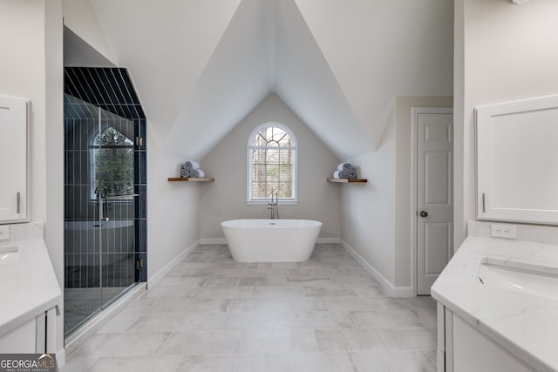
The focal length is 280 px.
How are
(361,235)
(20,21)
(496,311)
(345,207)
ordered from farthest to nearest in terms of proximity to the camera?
1. (345,207)
2. (361,235)
3. (20,21)
4. (496,311)

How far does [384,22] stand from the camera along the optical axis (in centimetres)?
240

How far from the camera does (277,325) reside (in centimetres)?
238

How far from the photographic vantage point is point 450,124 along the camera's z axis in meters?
3.02

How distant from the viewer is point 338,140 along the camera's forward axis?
450 centimetres

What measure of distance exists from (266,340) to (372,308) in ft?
3.81

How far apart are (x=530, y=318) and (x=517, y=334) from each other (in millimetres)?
130

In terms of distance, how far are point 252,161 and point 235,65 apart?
2.54 metres

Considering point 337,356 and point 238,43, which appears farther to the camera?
point 238,43

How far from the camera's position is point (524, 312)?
0.85 m

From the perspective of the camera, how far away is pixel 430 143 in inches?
119

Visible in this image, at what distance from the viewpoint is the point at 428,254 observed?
3.05 m

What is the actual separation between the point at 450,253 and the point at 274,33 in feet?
10.8

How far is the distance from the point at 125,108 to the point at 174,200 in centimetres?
152

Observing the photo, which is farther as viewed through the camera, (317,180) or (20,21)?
(317,180)

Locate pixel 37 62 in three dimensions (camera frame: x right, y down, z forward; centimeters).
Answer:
(-146, -75, 166)

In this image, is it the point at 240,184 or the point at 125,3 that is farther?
the point at 240,184

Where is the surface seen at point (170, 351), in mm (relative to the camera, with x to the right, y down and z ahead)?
(-792, 1208, 2008)

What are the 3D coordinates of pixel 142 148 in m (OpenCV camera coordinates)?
(-1.54, -0.42, 3.11)

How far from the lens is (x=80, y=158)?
2426 millimetres

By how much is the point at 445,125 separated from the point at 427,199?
2.75 feet

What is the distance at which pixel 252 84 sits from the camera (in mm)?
4262

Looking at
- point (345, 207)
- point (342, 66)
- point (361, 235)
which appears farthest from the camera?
point (345, 207)
